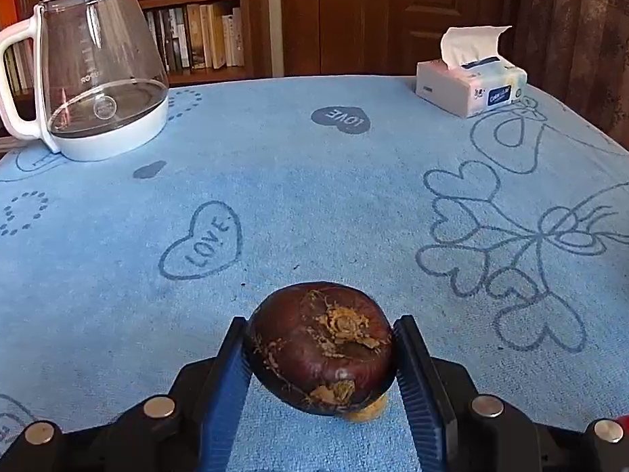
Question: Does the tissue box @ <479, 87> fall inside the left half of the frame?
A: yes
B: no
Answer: B

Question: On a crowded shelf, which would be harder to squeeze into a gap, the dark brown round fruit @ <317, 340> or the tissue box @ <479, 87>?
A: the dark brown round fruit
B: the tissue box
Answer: B

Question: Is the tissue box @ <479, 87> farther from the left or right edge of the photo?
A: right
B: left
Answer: B

